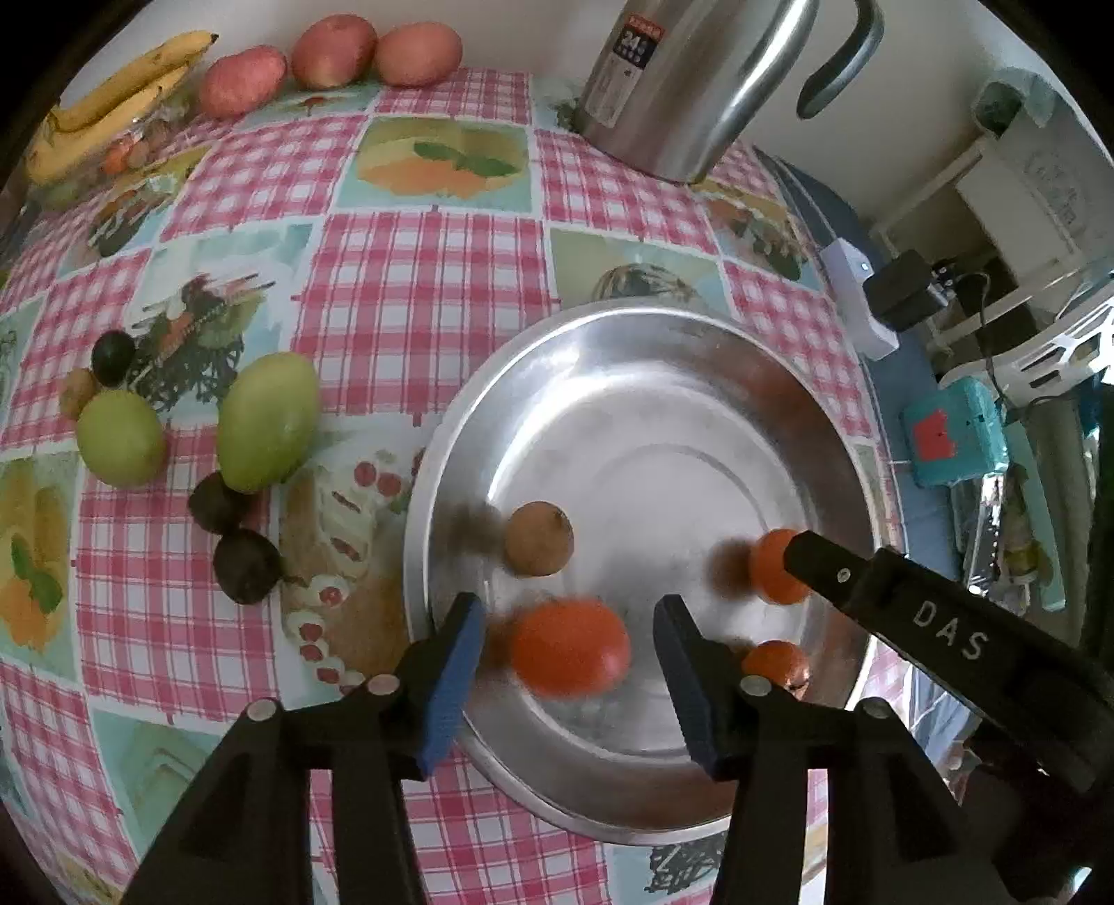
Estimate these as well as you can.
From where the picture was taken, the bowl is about 14.4 centimeters away.
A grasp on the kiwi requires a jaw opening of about 2.6 centimeters.
